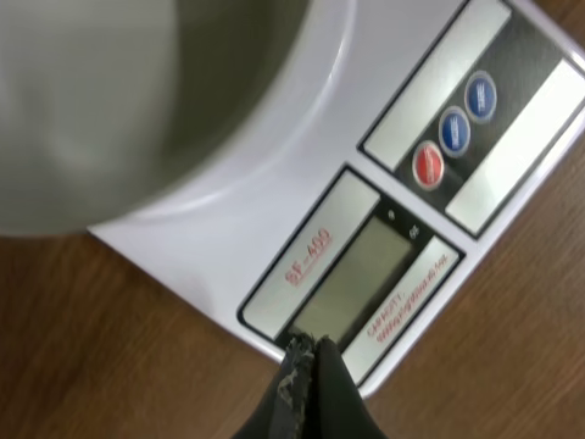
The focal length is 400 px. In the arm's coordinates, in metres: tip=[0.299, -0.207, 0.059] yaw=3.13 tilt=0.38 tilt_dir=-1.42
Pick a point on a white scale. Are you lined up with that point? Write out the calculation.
White scale: pixel (324, 238)
Where the gripper would land: (327, 302)
Error right in the picture ≈ -0.001 m
Error up in the picture ≈ 0.024 m
Picture right, in the arm's axes = (cos(yaw), sin(yaw)) = (cos(3.13), sin(3.13)) = (-1.000, 0.012)
Picture up, in the arm's axes = (-sin(yaw), cos(yaw)) = (-0.012, -1.000)
Move = error right * picture right + error up * picture up = -0.001 * (-1.000, 0.012) + 0.024 * (-0.012, -1.000) = (0.001, -0.024) m
New position = tip + move = (0.299, -0.207) + (0.001, -0.024) = (0.300, -0.231) m
Length of the move = sqrt(0.001^2 + (-0.024)^2) = 0.024 m
Lined up (within 0.02 m)? 0.024 >= 0.02, so no
